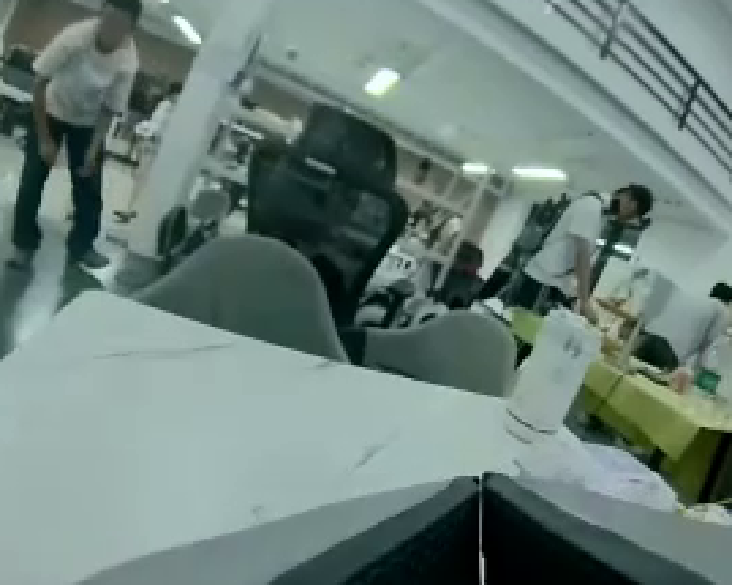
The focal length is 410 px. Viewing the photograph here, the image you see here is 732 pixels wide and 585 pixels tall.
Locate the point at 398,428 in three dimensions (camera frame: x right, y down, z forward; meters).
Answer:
(0.035, 0.162, 0.479)

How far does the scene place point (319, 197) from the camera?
1.188 meters

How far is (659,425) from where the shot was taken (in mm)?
1182

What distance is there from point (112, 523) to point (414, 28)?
12.569 feet

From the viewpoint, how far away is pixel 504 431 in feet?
1.830

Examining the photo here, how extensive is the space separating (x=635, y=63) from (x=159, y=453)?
194.78 inches

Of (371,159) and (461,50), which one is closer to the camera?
(371,159)

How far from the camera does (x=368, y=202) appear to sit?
1.167 metres

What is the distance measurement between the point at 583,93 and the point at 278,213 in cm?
324.5

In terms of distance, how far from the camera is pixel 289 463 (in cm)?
35.5

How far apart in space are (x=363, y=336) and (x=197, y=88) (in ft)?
7.388

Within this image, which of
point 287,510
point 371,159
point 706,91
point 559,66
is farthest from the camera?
point 706,91

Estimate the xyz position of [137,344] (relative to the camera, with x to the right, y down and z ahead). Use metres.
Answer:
(-0.251, 0.057, 0.443)

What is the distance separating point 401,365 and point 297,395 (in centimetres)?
77.9

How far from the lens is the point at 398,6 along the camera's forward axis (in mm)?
2907

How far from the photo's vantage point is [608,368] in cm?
148.3

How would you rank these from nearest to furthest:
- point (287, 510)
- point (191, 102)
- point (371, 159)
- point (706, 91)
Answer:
1. point (287, 510)
2. point (371, 159)
3. point (191, 102)
4. point (706, 91)

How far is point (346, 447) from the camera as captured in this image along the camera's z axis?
0.408 metres

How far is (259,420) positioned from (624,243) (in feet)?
21.911

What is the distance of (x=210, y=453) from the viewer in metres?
0.332

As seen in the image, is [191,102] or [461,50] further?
[461,50]

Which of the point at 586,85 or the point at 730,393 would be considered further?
the point at 586,85

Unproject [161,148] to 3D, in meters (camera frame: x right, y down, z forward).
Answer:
(-1.380, -0.929, 2.626)
